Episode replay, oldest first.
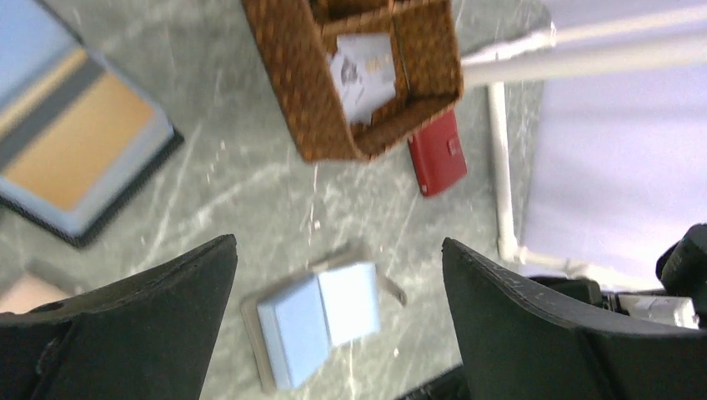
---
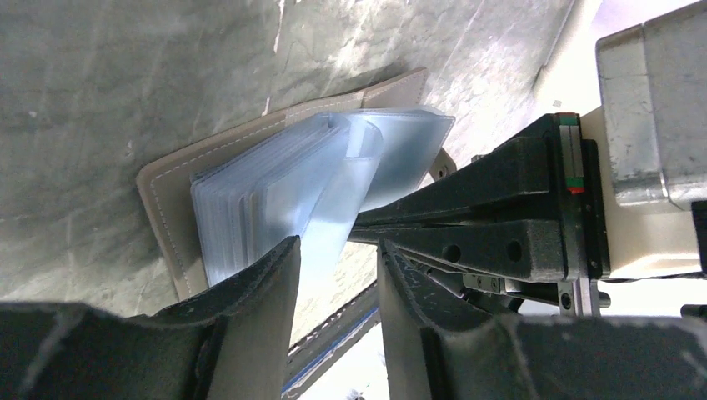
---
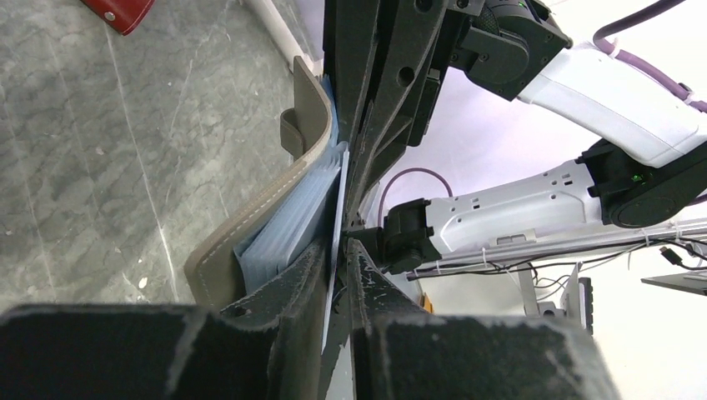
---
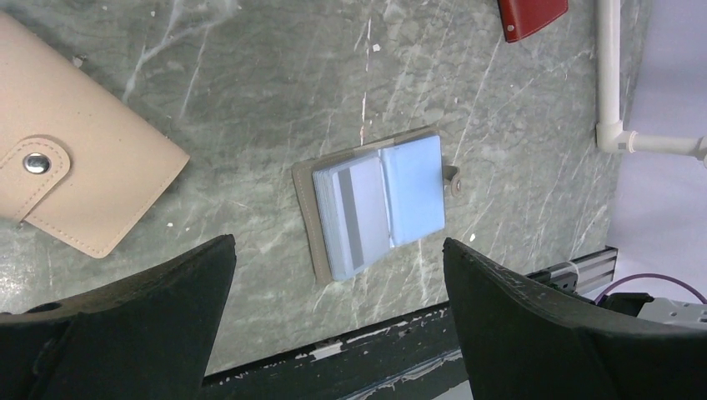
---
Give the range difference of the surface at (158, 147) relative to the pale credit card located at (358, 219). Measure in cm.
about -9.7 centimeters

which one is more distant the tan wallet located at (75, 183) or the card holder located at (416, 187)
the card holder

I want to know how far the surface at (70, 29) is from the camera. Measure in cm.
about 18.6 centimeters

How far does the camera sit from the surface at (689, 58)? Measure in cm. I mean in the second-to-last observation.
about 55.5 centimeters

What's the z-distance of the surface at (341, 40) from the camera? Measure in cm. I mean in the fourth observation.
about 27.8 centimeters

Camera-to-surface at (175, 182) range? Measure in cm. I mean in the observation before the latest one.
about 29.6 centimeters

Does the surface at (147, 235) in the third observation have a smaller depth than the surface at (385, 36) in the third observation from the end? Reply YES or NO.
NO

